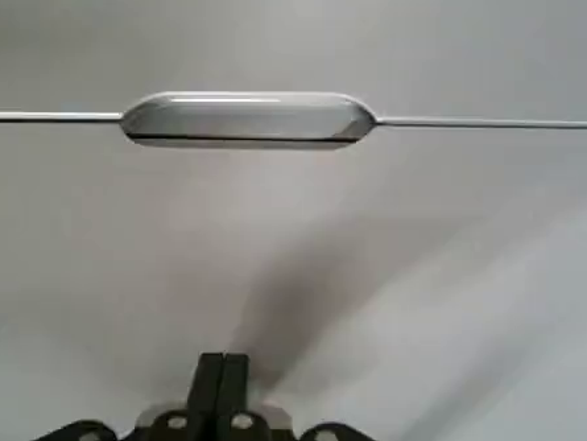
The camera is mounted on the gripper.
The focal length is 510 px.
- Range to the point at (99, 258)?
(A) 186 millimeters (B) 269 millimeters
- (A) 186 millimeters
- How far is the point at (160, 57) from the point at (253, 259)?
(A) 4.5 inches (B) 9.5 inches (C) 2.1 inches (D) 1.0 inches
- (A) 4.5 inches
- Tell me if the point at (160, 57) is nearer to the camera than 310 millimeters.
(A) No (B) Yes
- (B) Yes
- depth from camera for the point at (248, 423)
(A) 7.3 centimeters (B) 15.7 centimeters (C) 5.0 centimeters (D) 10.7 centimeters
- (D) 10.7 centimeters
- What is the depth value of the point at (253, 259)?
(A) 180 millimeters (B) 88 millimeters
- (A) 180 millimeters
